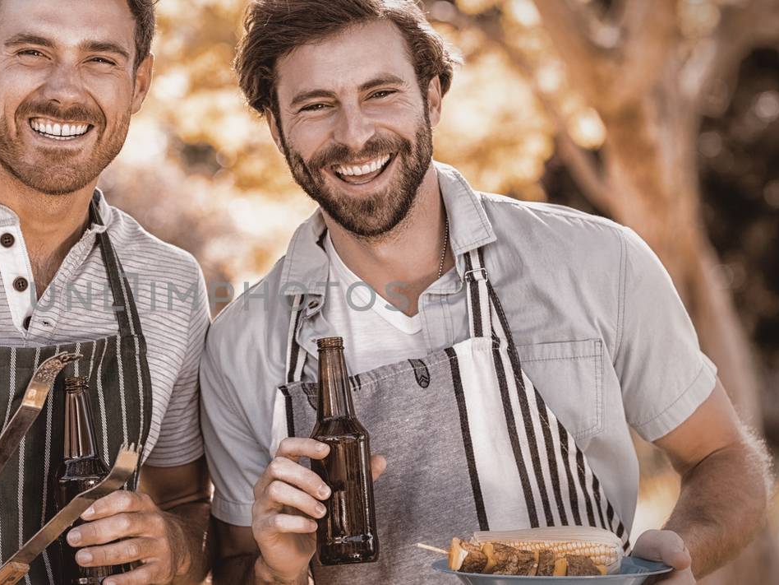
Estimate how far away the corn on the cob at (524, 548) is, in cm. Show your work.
Opposite edges: (447, 551), (624, 551)
Real size ~ 31.3 cm
Apparent size = 624 - 447 = 177 px
Focal length ~ 1170 px
Depth = focal length * real size / apparent size = 1170 * 31.3 / 177 = 206.9 cm
